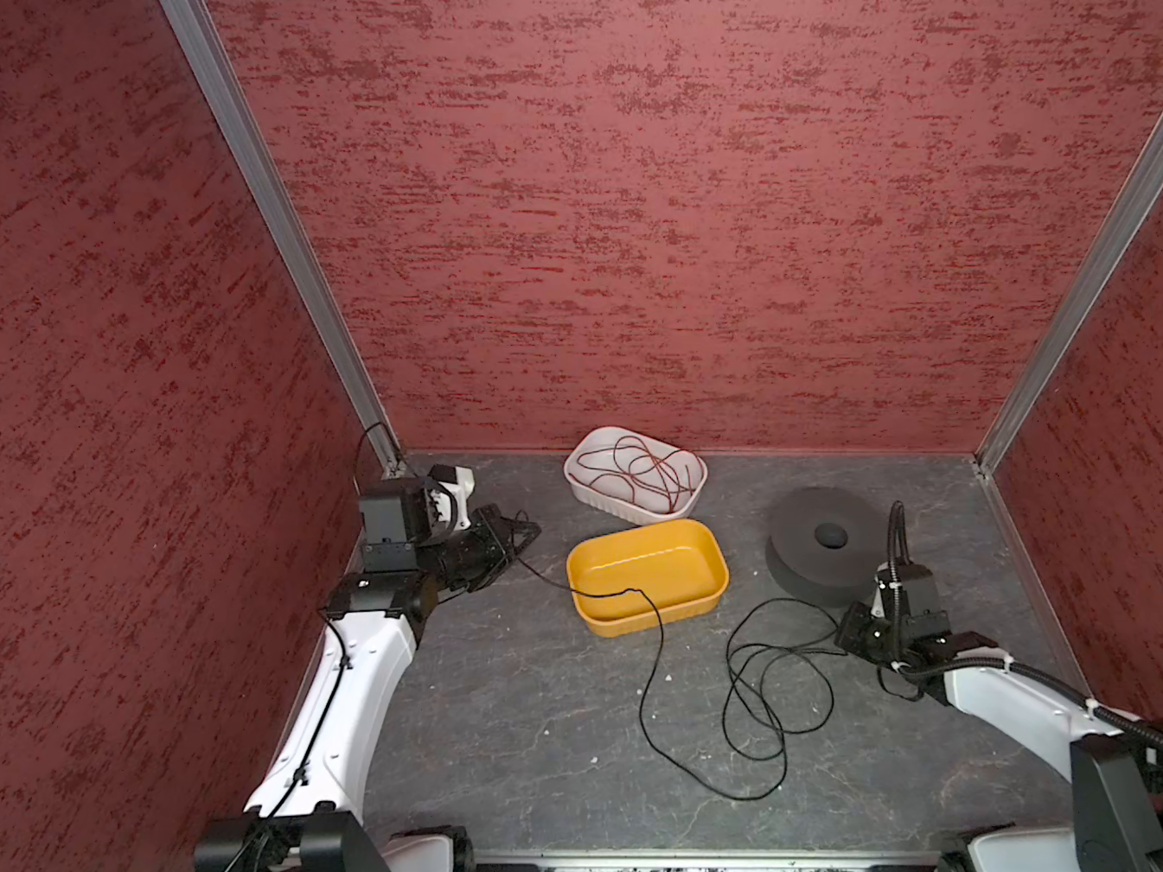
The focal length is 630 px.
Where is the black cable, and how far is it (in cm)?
(711, 792), 83.7 cm
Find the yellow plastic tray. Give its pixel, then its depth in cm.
(680, 568), 106.8 cm
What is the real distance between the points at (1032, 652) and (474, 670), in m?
0.873
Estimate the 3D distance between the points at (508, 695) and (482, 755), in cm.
9.1
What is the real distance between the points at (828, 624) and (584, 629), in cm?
39.1
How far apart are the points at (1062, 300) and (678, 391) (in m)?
0.638
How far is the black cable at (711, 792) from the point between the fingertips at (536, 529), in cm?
42.0
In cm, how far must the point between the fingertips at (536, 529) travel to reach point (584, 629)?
25.1
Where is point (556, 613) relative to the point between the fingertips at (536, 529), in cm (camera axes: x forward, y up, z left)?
22.0, -14.2, 1.2
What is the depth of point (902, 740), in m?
0.890
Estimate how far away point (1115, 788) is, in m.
0.440
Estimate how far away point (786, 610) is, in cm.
102.0
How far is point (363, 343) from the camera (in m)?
1.087
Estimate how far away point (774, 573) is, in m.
1.061
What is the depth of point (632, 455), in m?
1.197
